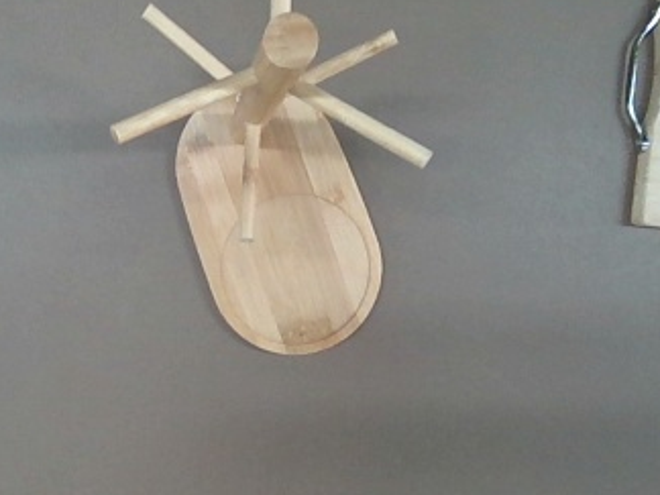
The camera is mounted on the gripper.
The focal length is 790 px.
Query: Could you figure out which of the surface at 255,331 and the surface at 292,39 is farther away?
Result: Looks like the surface at 255,331.
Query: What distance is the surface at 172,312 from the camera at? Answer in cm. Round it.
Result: Depth: 62 cm.
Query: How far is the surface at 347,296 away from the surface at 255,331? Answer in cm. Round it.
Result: approx 8 cm
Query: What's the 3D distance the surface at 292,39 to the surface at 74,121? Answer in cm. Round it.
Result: Approximately 32 cm.
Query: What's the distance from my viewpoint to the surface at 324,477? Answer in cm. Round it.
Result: Estimated at 65 cm.
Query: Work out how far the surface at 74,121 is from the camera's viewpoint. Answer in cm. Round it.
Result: Roughly 61 cm from the viewpoint.
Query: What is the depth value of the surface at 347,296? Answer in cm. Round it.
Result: That's 64 cm.
